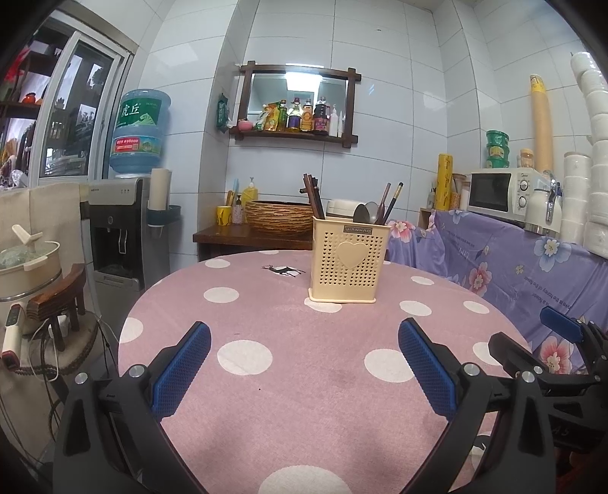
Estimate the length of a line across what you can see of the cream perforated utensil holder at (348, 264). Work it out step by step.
Actual size ≈ 13.6 cm
Edges: (312, 259), (383, 265)
Apparent size = √((383 - 312)² + (265 - 259)²) = 71 px
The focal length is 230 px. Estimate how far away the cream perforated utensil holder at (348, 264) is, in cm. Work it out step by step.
Depth = focal length · actual size / apparent size = 230 · 13.6 / 71 = 44.1 cm
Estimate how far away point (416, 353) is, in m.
0.087
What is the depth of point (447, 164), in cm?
114.6
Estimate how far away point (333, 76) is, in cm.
116.9
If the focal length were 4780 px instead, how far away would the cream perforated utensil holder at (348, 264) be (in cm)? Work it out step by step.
Depth = focal length · actual size / apparent size = 4780 · 13.6 / 71 = 915.6 cm
